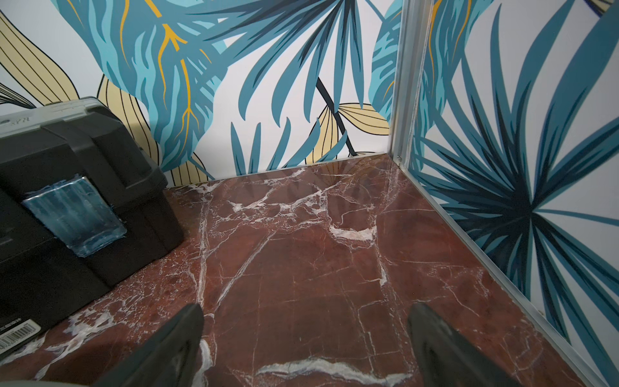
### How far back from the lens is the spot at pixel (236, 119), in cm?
43.6 centimetres.

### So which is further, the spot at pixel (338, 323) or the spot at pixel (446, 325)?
The spot at pixel (338, 323).

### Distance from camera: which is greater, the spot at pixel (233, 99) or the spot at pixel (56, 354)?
The spot at pixel (233, 99).

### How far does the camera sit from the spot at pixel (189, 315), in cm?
8.7 centimetres.

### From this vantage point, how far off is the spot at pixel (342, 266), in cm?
26.6 centimetres.

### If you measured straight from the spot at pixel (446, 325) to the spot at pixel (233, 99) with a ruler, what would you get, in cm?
43.9 centimetres.

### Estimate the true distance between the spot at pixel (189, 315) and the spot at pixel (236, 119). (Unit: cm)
40.3 centimetres.

